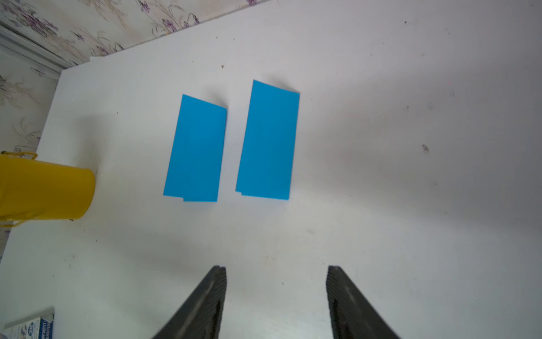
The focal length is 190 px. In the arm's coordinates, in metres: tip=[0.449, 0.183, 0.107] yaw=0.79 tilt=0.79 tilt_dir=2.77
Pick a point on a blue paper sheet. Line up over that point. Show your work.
Blue paper sheet: at (264, 177)
Where the gripper would land: (313, 248)
Gap right in the image ≈ -0.044 m
Gap up in the image ≈ 0.067 m
Image right, in the arm's axes = (cos(yaw), sin(yaw)) = (cos(0.79), sin(0.79)) = (0.704, 0.710)
Image up, in the arm's axes = (-sin(yaw), cos(yaw)) = (-0.710, 0.704)
Move = gap right × image right + gap up × image up = -0.044 × (0.704, 0.710) + 0.067 × (-0.710, 0.704) = (-0.079, 0.016) m
New position = tip + move = (0.449, 0.183) + (-0.079, 0.016) = (0.370, 0.199) m
Distance to move = √((-0.079)² + 0.016²) = 0.081 m
Lined up before the move (within 0.02 m)? 0.081 ≥ 0.02, so no
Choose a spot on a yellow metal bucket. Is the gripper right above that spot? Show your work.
Yellow metal bucket: at (61, 194)
Where the gripper would land: (313, 248)
Gap right in the image ≈ -0.404 m
Gap up in the image ≈ 0.060 m
Image right, in the arm's axes = (cos(yaw), sin(yaw)) = (cos(0.79), sin(0.79)) = (0.704, 0.710)
Image up, in the arm's axes = (-sin(yaw), cos(yaw)) = (-0.710, 0.704)
Move = gap right × image right + gap up × image up = -0.404 × (0.704, 0.710) + 0.060 × (-0.710, 0.704) = (-0.327, -0.245) m
New position = tip + move = (0.449, 0.183) + (-0.327, -0.245) = (0.122, -0.062) m
Distance to move = √((-0.327)² + (-0.245)²) = 0.409 m
Lined up (within 0.02 m)? 0.409 ≥ 0.02, so no
